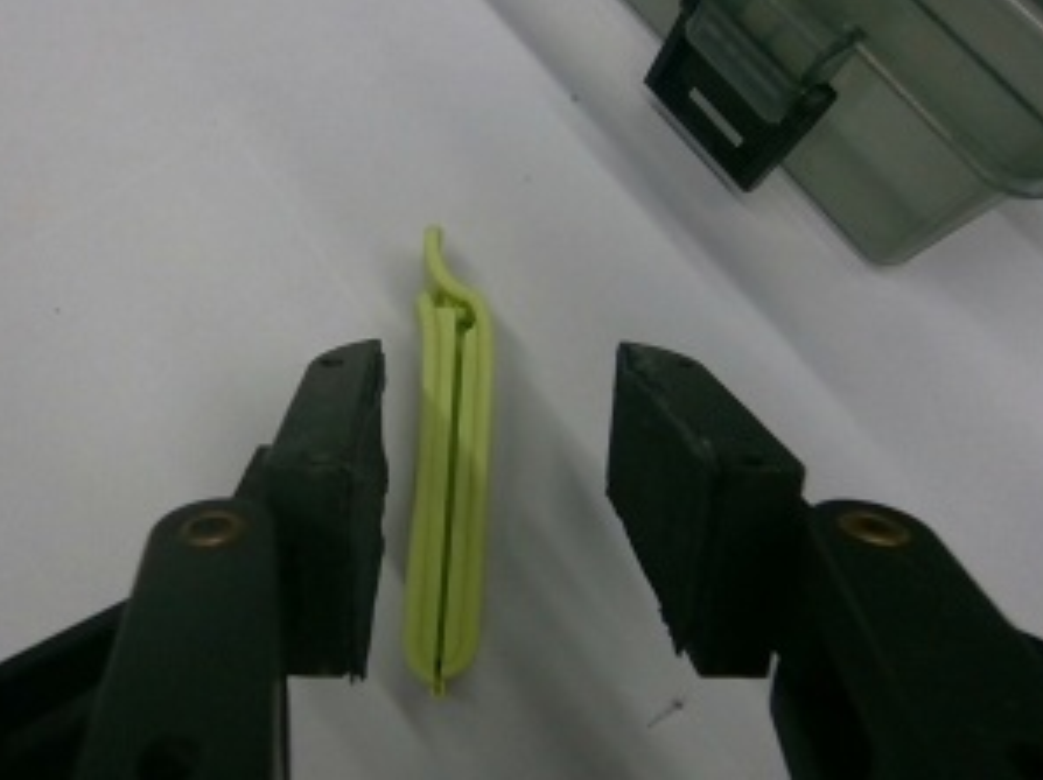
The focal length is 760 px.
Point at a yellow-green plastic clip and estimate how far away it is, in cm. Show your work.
Position in the image: (449, 480)
Edge pixels: (417, 460), (487, 463)
Apparent size = sqrt((487 - 417)^2 + (463 - 460)^2) = 70 px
Real size: about 1.0 cm
Distance from the camera = focal length * real size / apparent size = 760 * 1.0 / 70 = 10.9 cm
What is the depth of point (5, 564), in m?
0.114
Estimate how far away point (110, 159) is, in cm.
13.3
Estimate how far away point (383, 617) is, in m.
0.113
